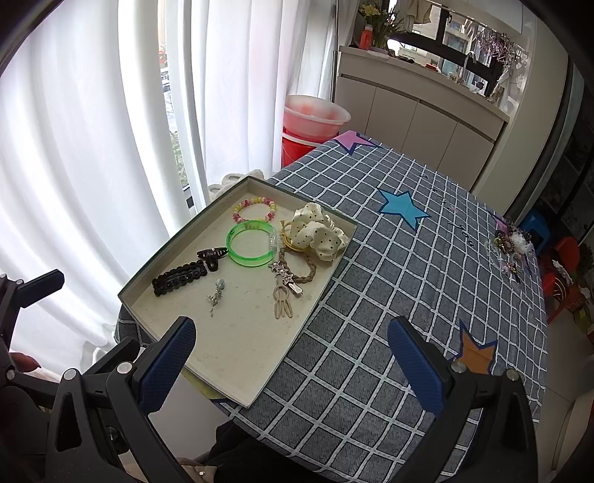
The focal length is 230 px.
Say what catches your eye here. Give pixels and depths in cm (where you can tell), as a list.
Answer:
- shallow tray (208, 357): 22.9 cm
- beaded bracelet (254, 210)
- table (390, 297): 29.8 cm
- pale cream tray (238, 357): 23.4 cm
- polka-dot scrunchie (319, 232): 28.6 cm
- sparkly black clip (179, 278): 27.8 cm

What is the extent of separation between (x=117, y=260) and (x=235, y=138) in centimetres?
66.2

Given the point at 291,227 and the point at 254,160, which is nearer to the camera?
the point at 291,227

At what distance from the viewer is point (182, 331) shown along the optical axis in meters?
0.089

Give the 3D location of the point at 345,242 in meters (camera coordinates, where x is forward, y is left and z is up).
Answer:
(0.329, -0.080, 0.017)

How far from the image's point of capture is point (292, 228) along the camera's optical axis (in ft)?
1.019

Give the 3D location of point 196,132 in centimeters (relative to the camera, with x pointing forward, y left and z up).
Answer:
(61.1, 30.0, 38.7)

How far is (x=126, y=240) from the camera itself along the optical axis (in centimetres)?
56.6

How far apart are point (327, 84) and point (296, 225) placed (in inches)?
56.58

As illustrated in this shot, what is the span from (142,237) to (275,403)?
0.649m

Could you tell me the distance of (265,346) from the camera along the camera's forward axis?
245mm

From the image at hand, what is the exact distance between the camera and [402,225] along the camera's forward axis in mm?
392

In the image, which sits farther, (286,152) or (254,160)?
(286,152)

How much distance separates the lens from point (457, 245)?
0.376 metres

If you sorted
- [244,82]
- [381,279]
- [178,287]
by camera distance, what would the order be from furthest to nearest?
[244,82], [381,279], [178,287]

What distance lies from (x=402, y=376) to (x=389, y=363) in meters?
0.025

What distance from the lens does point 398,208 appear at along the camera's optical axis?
425 millimetres

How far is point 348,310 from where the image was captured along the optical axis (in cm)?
28.4
